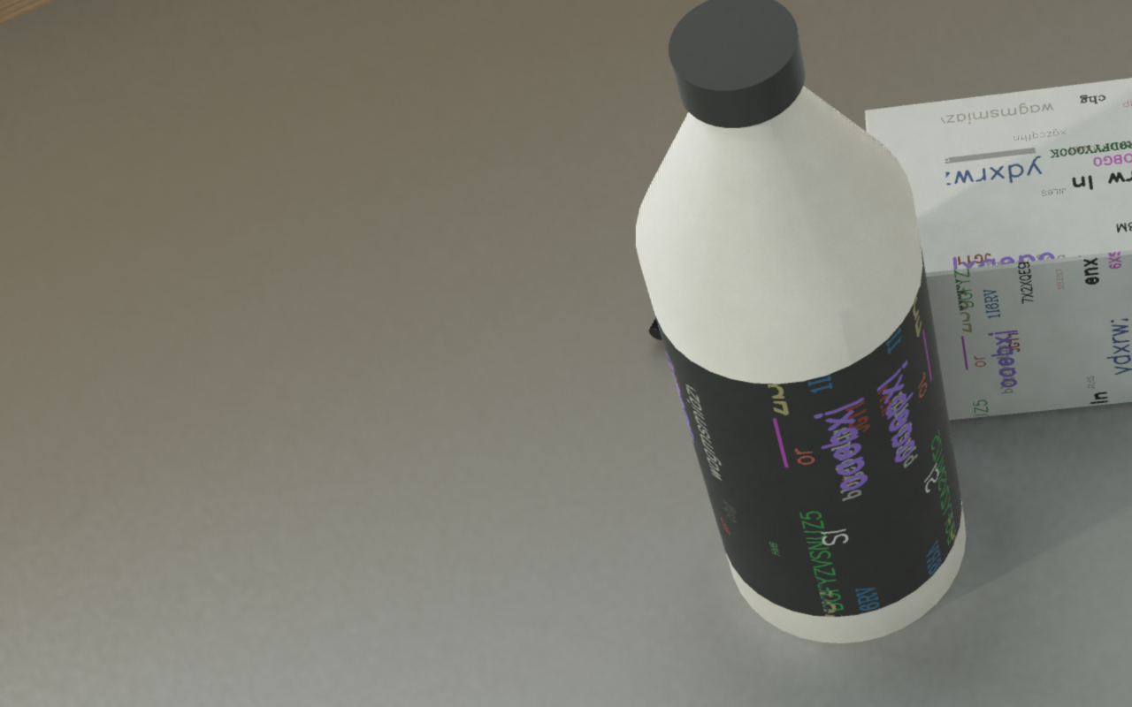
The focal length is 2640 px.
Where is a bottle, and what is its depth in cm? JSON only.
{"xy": [800, 337], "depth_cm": 63.7}
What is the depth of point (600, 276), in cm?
85.1
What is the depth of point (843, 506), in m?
0.697
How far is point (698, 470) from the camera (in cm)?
79.8
